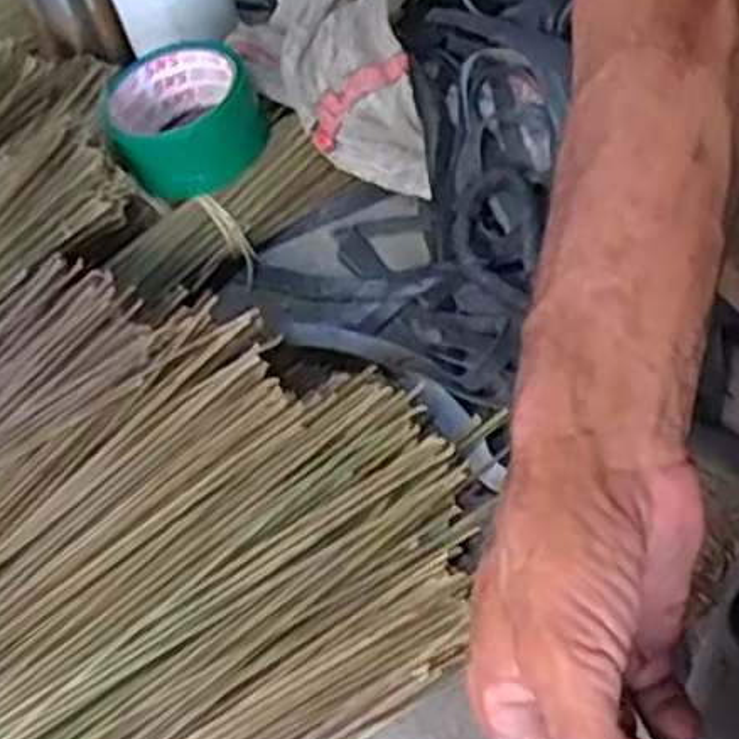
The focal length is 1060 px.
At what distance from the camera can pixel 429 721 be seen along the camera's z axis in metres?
0.477

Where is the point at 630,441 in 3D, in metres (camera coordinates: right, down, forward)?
(0.083, 0.023, 0.332)

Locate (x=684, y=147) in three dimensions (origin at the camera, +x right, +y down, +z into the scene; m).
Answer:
(0.107, -0.075, 0.349)

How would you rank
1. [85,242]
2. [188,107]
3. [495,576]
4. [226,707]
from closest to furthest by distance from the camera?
[495,576]
[226,707]
[85,242]
[188,107]

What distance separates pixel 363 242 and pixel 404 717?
301 millimetres

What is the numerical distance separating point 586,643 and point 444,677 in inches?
7.31

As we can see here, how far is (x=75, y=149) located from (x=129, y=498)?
0.216m

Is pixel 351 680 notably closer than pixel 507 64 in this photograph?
Yes

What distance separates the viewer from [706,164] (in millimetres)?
347

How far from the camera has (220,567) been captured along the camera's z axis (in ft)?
1.647

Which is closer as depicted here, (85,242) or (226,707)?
(226,707)

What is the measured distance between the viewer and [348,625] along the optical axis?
1.603ft

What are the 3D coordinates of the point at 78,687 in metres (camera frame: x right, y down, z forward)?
(-0.127, 0.140, 0.480)

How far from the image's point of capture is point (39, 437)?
52.5cm

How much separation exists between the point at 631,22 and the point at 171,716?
1.124 ft

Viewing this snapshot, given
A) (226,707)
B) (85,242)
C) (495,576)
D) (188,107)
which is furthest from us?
(188,107)

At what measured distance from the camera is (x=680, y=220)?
34.4 cm

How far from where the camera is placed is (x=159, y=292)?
62.6 cm

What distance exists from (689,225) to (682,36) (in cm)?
6.5

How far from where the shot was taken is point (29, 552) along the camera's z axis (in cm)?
49.9

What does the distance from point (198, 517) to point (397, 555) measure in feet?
0.317

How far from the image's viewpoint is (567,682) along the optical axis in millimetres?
306

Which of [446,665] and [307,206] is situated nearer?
[446,665]
